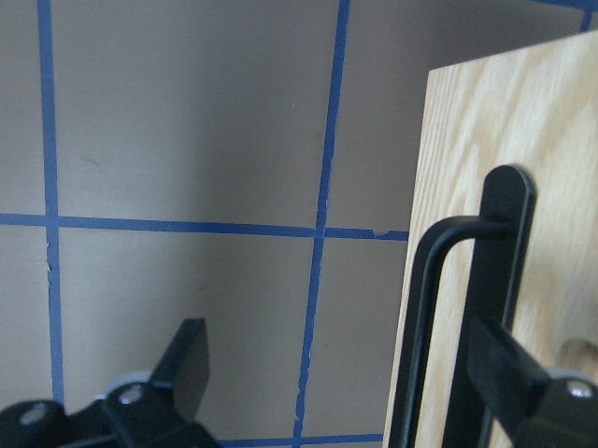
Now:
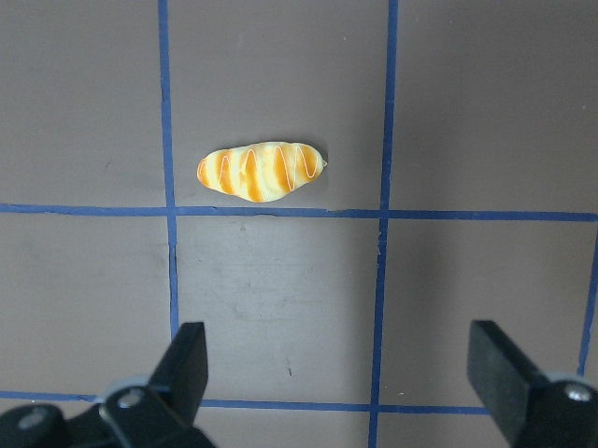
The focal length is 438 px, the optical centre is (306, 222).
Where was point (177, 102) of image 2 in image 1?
out of view
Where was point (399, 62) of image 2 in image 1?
[55, 24]
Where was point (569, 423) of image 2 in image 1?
on the gripper
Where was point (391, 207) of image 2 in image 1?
[59, 213]
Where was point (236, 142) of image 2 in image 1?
out of view
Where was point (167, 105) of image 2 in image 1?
out of view
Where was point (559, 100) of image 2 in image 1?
[263, 94]
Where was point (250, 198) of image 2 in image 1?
out of view
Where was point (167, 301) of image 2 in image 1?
out of view
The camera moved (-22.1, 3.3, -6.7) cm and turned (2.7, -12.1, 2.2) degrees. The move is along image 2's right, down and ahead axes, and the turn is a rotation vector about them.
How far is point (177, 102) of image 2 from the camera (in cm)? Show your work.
In image 1: out of view, so can't triangulate
Depth by eye: about 46.5 cm
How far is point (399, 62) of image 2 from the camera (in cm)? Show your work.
In image 1: (55, 24)
Lens distortion: small
Corrected for the turn = (55, 24) rotated by (-2.7, 12.1, -2.2) degrees = (163, 72)
Disparity in x = 163 - 399 = -236 px
Pixels from centre = 163 - 306 = -143 px
Depth = (focal length * move right - pixels from centre * move ahead) / disparity = (438 * (-22.1) - (-143) * (-6.7)) / (-236) = (-9679.8 - 958.1) / (-236) = -10637.9 / (-236) = 45.1 cm
